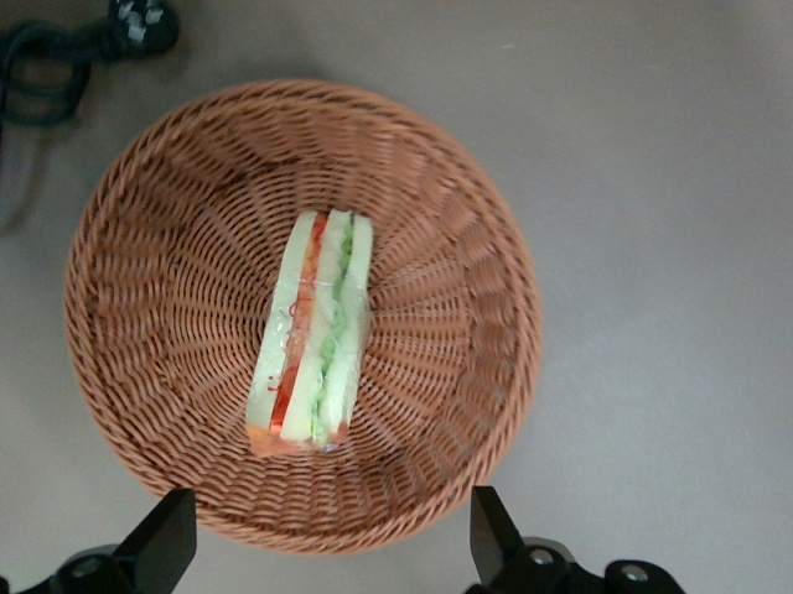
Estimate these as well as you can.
Is the basket at pixel 174,248 less than 100 millimetres in width?
(A) Yes (B) No

B

Move the basket at pixel 174,248, not the camera: which way, horizontally, gets it centred in the image?
(A) left (B) right

B

If the robot picked up the basket at pixel 174,248, which horizontal direction would it need to carry it to reach the wedge?
(A) left (B) right

B

